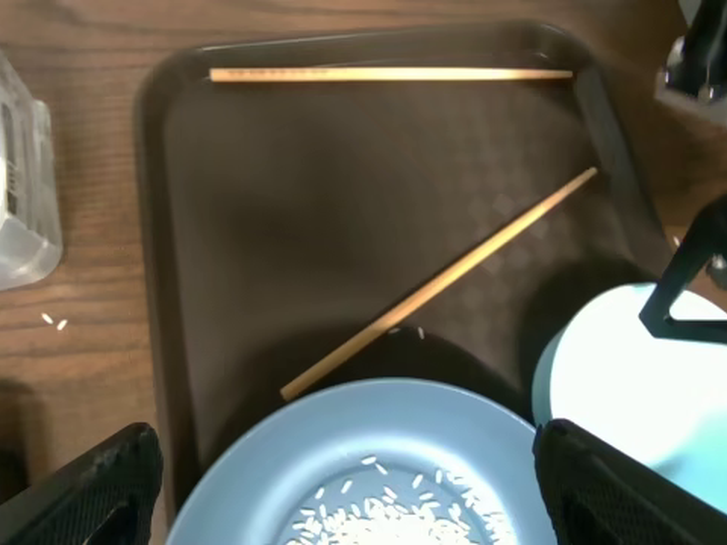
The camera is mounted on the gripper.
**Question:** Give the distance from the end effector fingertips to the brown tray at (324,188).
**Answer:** Looks like 0.218 m.

